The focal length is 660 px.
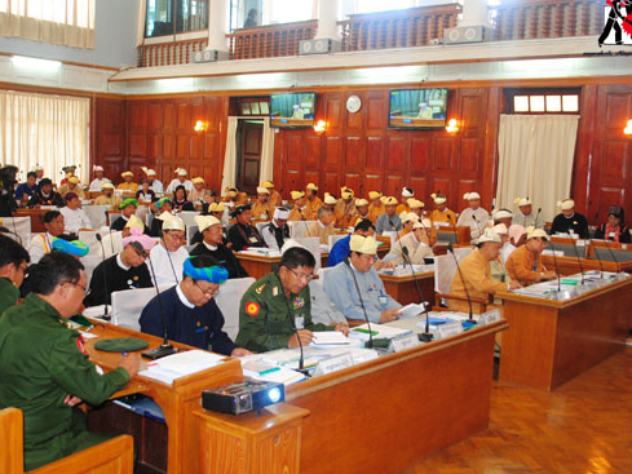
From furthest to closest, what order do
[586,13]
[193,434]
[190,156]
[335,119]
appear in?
[190,156] → [335,119] → [586,13] → [193,434]

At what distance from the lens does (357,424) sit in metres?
3.13

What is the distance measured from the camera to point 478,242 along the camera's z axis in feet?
19.5

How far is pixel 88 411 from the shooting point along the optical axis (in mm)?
3211

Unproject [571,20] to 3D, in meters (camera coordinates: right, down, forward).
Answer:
(3.95, -3.35, 10.28)

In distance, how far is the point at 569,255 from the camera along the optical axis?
8.41 m

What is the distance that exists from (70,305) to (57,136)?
47.6ft

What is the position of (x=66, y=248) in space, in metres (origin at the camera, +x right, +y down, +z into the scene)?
(-1.49, 0.07, 3.91)

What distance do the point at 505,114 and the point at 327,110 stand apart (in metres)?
3.65

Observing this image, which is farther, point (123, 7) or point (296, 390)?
point (123, 7)

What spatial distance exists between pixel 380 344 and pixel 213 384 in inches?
43.2

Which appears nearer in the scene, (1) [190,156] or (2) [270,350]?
(2) [270,350]

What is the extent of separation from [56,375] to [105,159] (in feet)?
50.3

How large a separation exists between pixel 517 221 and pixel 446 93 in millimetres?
2550

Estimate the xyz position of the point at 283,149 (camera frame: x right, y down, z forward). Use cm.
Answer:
(-69, -188, 1411)

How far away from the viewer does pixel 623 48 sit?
385 inches

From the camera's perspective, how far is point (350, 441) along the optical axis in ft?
10.2

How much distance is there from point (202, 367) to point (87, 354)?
49 centimetres

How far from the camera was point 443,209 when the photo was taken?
1101 cm

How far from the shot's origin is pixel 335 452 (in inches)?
118

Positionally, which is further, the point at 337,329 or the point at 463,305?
the point at 463,305

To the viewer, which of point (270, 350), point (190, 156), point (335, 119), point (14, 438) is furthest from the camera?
point (190, 156)

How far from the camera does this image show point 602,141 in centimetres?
1044
